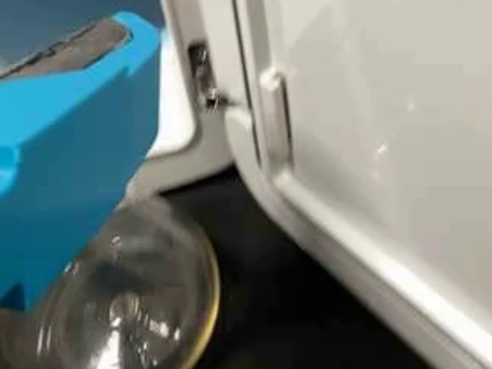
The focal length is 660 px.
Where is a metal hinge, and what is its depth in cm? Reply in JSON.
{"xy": [212, 99], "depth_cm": 27.7}
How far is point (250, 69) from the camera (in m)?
0.238
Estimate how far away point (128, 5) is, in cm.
40.9
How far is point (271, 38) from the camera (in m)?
0.229
